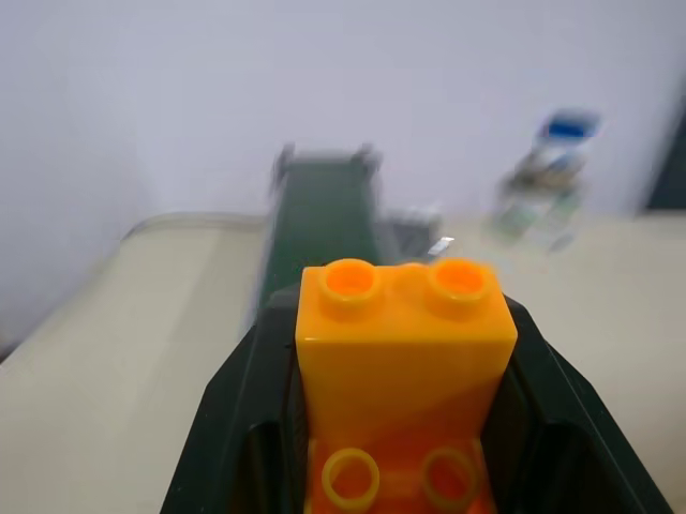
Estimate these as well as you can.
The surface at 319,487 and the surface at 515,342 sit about 40mm from each other.
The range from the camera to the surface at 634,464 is 56mm.
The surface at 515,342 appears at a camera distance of 63mm.
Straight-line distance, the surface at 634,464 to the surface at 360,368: 39mm.
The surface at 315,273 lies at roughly 75mm from the camera.
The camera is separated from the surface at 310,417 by 71mm.
